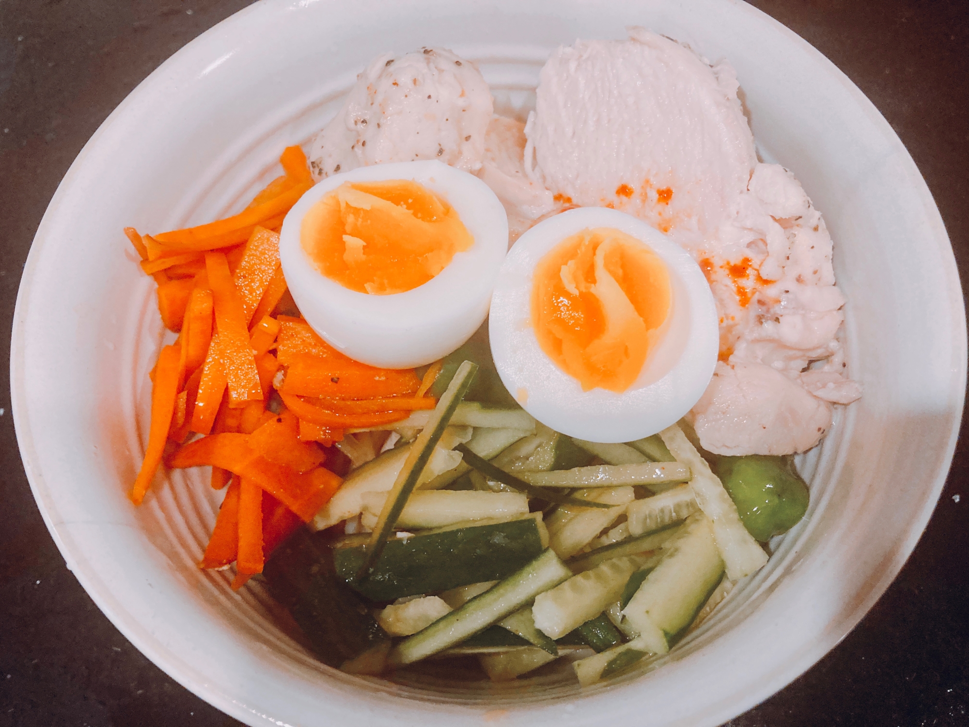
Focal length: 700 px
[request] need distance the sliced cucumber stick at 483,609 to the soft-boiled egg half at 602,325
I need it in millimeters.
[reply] From the sliced cucumber stick at 483,609 to the soft-boiled egg half at 602,325 it is 64 mm.
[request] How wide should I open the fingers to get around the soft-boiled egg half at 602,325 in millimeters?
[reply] Measured across, the soft-boiled egg half at 602,325 comes to 46 mm.
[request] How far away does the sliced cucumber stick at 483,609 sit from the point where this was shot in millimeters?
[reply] Seen from the camera, the sliced cucumber stick at 483,609 lies at a depth of 145 mm.
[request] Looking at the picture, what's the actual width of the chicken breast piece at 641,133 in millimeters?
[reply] Edge to edge, the chicken breast piece at 641,133 spans 55 mm.
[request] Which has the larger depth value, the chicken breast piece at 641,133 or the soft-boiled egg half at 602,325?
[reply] Of the chicken breast piece at 641,133 and the soft-boiled egg half at 602,325, the one farther from the camera is the chicken breast piece.
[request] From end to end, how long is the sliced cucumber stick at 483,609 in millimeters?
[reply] The overall length of the sliced cucumber stick at 483,609 works out to 41 mm.
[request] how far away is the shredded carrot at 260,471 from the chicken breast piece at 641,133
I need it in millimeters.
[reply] The distance of the chicken breast piece at 641,133 from the shredded carrot at 260,471 is about 118 mm.
